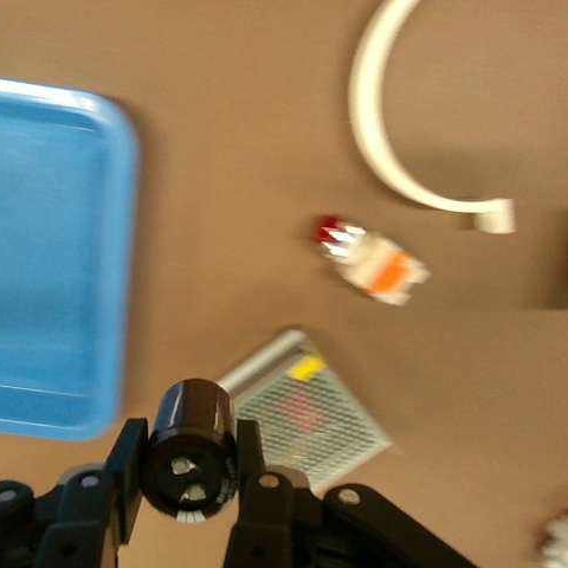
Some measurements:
Tell me how far into the scene the capacitor at (x=193, y=414) sits, measured from the camera. Use millimetres. Format: JSON
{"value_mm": 149}
Estimate the actual length of the capacitor at (x=193, y=414). Use millimetres. Format: JSON
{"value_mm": 50}
Judging by the image, how wide do you think the capacitor at (x=193, y=414) is (millimetres)? Format: JSON
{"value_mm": 27}
